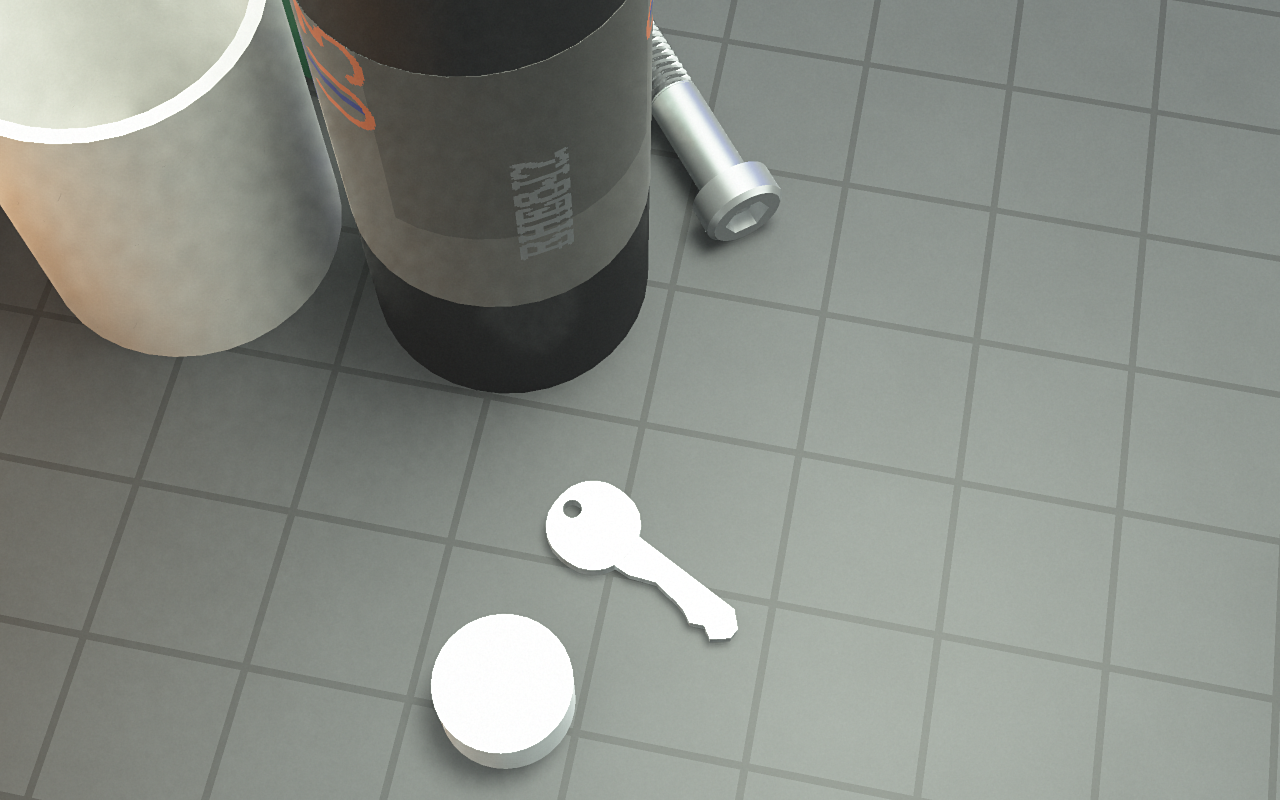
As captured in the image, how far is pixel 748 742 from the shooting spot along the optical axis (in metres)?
0.330

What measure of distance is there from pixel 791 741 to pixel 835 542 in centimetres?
4.2

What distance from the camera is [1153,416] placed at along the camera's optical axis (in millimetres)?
359

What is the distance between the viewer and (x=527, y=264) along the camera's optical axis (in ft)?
1.019

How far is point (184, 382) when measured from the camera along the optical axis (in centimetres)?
36.1

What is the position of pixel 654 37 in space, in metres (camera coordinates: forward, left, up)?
(0.381, -0.003, 0.082)

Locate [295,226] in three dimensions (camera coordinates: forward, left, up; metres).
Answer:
(0.347, 0.071, 0.036)

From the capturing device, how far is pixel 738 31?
1.311ft

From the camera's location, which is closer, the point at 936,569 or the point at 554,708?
the point at 554,708

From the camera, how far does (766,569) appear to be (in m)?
0.344

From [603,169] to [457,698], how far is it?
10.3cm

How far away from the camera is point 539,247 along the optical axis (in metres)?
0.306

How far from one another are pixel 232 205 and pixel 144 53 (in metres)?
0.066

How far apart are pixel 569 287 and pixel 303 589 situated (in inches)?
3.27

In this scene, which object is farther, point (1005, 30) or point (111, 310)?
point (1005, 30)

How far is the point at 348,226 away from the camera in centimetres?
37.7

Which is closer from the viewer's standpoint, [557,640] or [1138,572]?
[557,640]

